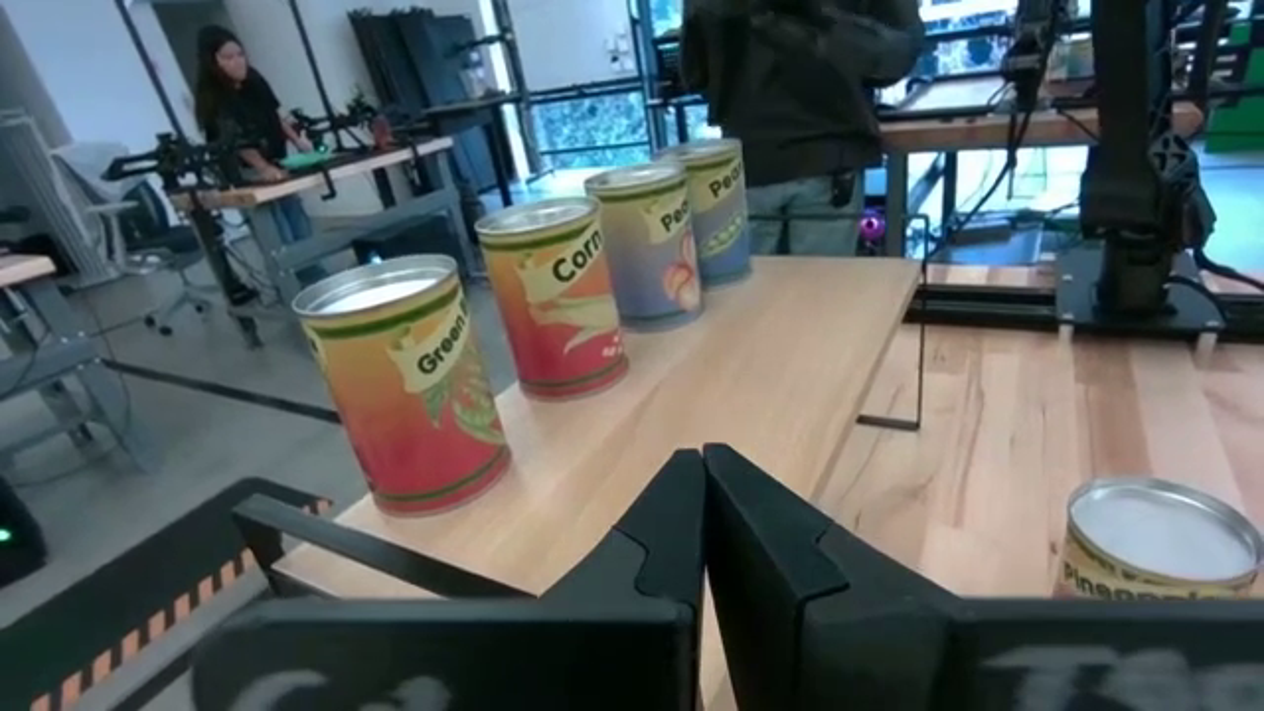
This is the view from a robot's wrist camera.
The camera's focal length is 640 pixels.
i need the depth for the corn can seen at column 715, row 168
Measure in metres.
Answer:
0.44
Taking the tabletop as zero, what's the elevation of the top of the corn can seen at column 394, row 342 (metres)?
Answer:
0.25
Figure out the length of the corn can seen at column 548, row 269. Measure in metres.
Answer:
0.11
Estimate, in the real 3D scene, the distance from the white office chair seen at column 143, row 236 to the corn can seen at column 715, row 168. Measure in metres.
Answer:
4.48
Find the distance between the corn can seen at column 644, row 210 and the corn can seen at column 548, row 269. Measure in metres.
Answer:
0.10
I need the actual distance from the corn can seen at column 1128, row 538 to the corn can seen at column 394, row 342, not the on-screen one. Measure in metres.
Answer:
0.32
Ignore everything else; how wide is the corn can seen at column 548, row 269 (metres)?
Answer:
0.06
